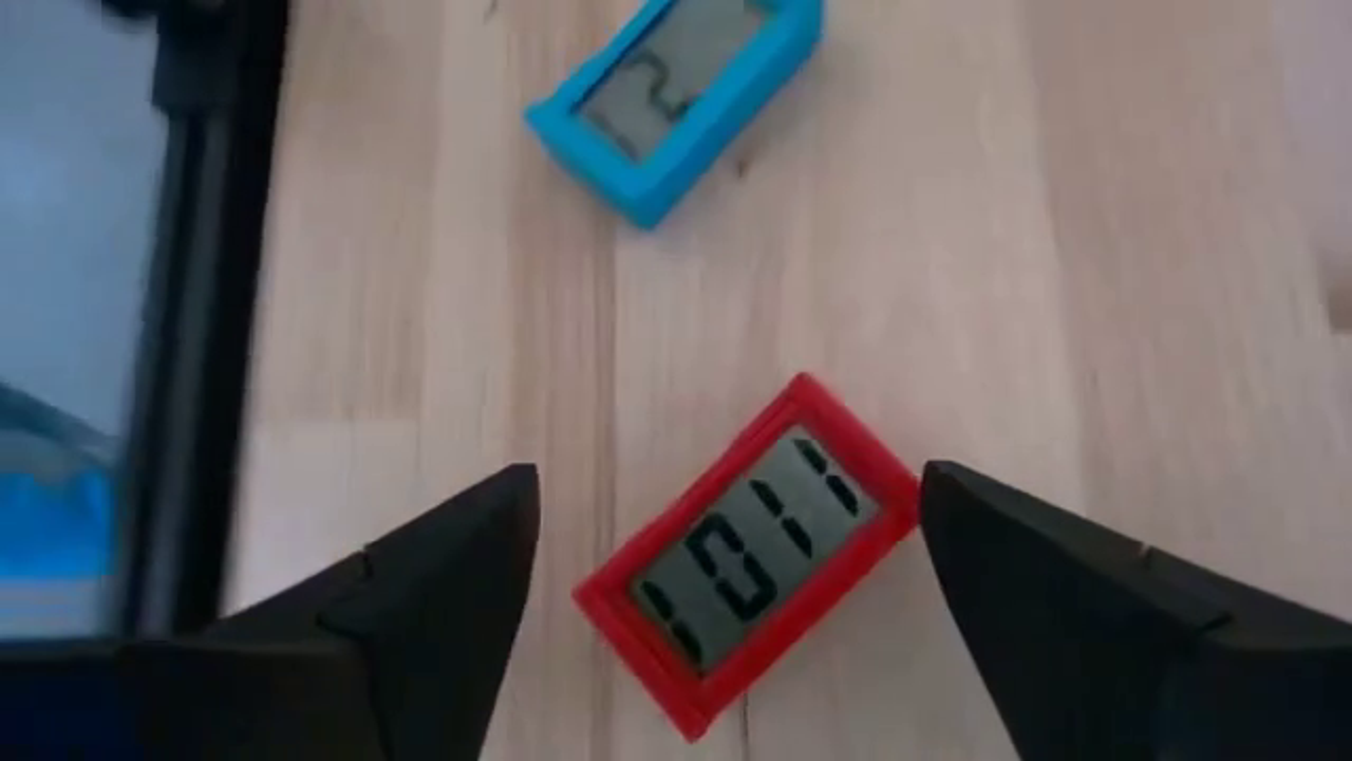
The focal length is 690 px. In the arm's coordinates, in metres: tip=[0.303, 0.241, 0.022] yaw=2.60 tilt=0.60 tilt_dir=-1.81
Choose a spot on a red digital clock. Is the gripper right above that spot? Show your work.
Red digital clock: pixel (753, 544)
Going straight down, the gripper lands at: (752, 499)
Gap right in the image ≈ -0.001 m
Gap up in the image ≈ -0.009 m
Image right, in the arm's axes = (cos(yaw), sin(yaw)) = (cos(2.60), sin(2.60)) = (-0.857, 0.516)
Image up, in the arm's axes = (-sin(yaw), cos(yaw)) = (-0.516, -0.857)
Move = gap right × image right + gap up × image up = -0.001 × (-0.857, 0.516) + (-0.009) × (-0.516, -0.857) = (0.006, 0.007) m
Target = tip + move = (0.303, 0.241) + (0.006, 0.007) = (0.309, 0.248) m
Distance to move = √(0.006² + 0.007²) = 0.009 m
Lined up (within 0.02 m)? 0.009 < 0.02, so yes
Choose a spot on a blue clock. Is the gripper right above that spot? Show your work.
Blue clock: pixel (674, 96)
Going straight down, the gripper lands at: (752, 499)
Gap right in the image ≈ -0.015 m
Gap up in the image ≈ 0.087 m
Image right, in the arm's axes = (cos(yaw), sin(yaw)) = (cos(2.60), sin(2.60)) = (-0.857, 0.516)
Image up, in the arm's axes = (-sin(yaw), cos(yaw)) = (-0.516, -0.857)
Move = gap right × image right + gap up × image up = -0.015 × (-0.857, 0.516) + 0.087 × (-0.516, -0.857) = (-0.032, -0.082) m
Target = tip + move = (0.303, 0.241) + (-0.032, -0.082) = (0.271, 0.159) m
Distance to move = √((-0.032)² + (-0.082)²) = 0.088 m
Lined up (within 0.02 m)? 0.088 ≥ 0.02, so no
